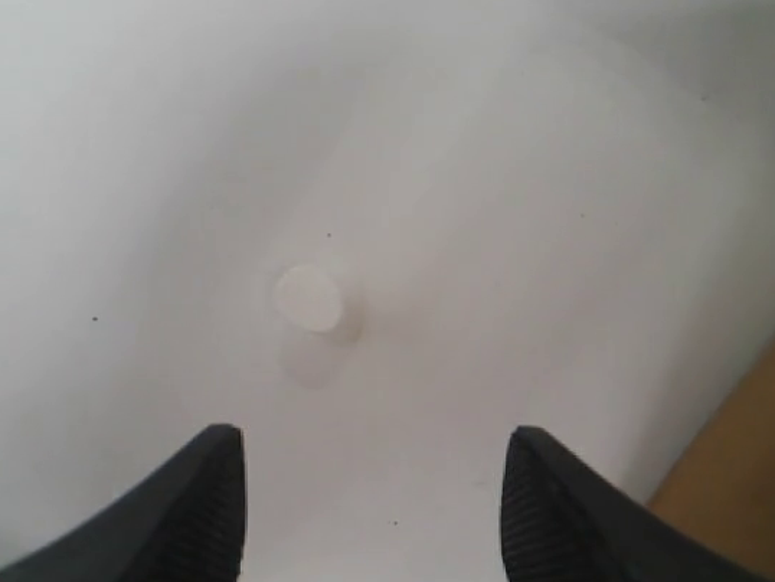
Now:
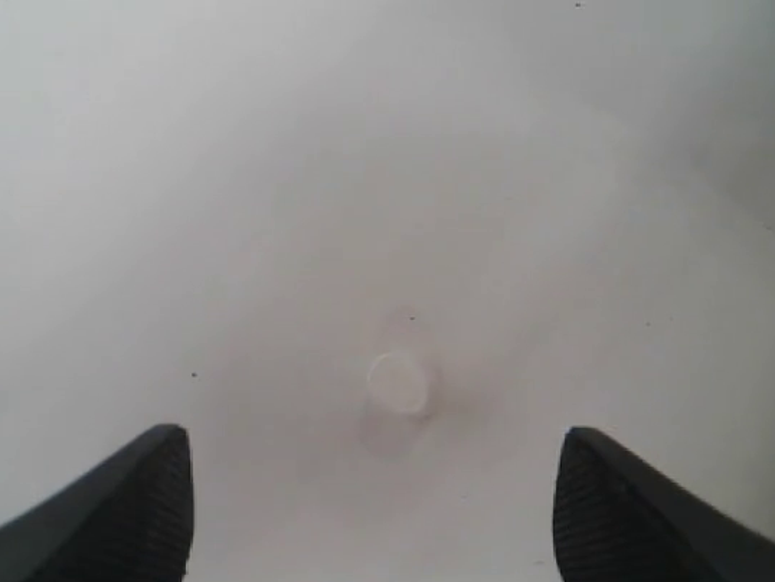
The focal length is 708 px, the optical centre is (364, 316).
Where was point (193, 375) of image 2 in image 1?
[82, 312]
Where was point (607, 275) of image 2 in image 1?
[531, 160]
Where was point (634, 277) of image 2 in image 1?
[561, 159]
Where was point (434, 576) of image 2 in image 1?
[363, 508]
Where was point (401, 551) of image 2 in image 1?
[325, 484]
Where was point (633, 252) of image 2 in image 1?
[557, 131]
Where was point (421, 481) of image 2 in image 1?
[342, 406]
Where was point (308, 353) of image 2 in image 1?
[208, 277]
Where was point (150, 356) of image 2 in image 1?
[32, 296]
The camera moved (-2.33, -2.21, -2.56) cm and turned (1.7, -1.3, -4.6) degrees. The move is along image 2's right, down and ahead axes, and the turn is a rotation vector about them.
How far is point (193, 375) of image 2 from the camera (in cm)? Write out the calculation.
In image 1: (82, 312)
Lens distortion: small
With the camera's turn undone = (82, 312) rotated by (-1.7, 1.3, 4.6) degrees = (101, 311)
Shift in x = 101 − 193 = -92 px
Pixels from centre = 101 − 364 = -263 px
Depth = (focal length × move right − pixels from centre × move ahead) ÷ shift = (708 × (-2.33) − (-263) × (-2.56)) ÷ (-92) = (-1649.64 − 673.28) ÷ (-92) = -2322.92 ÷ (-92) = 25.2 cm
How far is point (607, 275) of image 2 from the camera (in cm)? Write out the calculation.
In image 1: (531, 160)
Lens distortion: small
With the camera's turn undone = (531, 160) rotated by (-1.7, 1.3, 4.6) degrees = (558, 196)
Shift in y = 196 − 275 = -79 px
Pixels from centre = 196 − 316 = -120 px
Depth = (focal length × move down − pixels from centre × move ahead) ÷ shift = (708 × (-2.21) − (-120) × (-2.56)) ÷ (-79) = (-1564.68 − 307.2) ÷ (-79) = -1871.88 ÷ (-79) = 23.7 cm
